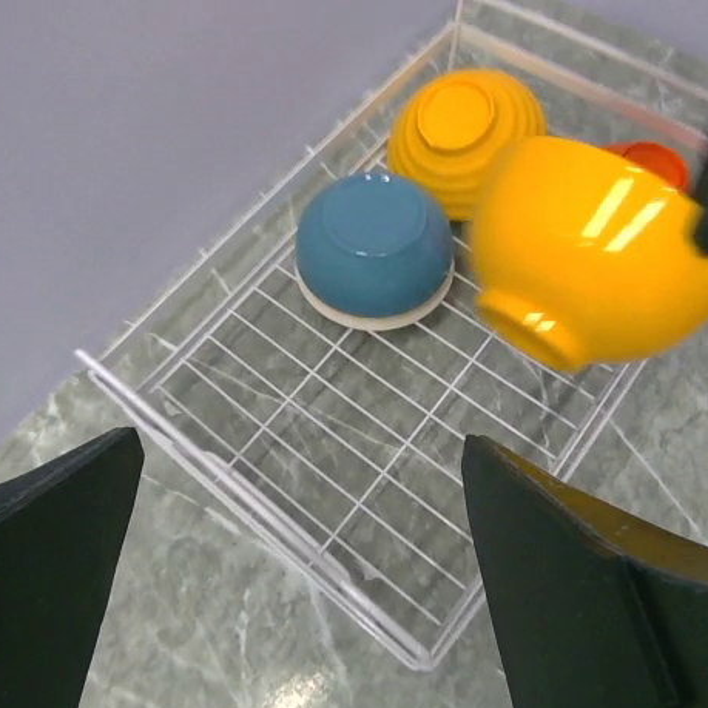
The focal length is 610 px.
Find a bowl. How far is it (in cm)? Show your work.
Position in the image: (375, 238)
Endpoints: (295, 251), (452, 251)
Span in pixels = 452 - 295 = 157 px
Physical span ≈ 11.1 cm
Distance = focal length * physical span / span in pixels = 610 * 11.1 / 157 = 43.1 cm
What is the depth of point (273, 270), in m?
0.526
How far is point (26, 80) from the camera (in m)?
0.338
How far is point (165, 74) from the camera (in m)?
0.411
